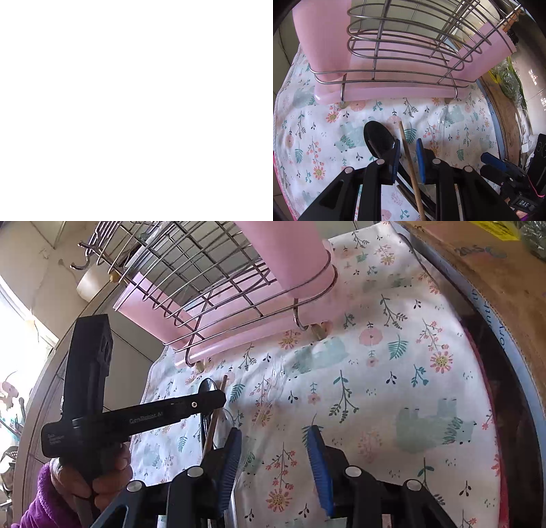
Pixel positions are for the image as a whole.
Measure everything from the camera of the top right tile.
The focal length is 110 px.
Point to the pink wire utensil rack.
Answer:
(401,51)

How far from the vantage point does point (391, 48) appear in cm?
14.7

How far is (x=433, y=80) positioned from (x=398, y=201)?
0.604 ft

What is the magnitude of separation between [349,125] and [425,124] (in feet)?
0.36

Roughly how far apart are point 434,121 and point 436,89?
53 mm

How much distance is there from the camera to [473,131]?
195mm

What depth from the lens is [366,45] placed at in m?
0.13

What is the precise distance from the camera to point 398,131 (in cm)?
14.5

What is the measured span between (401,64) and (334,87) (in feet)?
0.32

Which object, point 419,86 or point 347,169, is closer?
point 347,169

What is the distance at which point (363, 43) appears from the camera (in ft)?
0.43

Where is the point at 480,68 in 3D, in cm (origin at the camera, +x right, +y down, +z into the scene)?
(11.0, -7.3, 12.3)

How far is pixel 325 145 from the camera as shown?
10.3cm

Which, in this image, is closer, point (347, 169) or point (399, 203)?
point (347, 169)

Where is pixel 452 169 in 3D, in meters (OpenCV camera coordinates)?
(0.034, 0.042, 0.069)

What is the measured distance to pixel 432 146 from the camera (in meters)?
0.15

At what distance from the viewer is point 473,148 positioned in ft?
0.60

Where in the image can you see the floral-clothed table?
(315, 135)

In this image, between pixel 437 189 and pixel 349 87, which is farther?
pixel 349 87
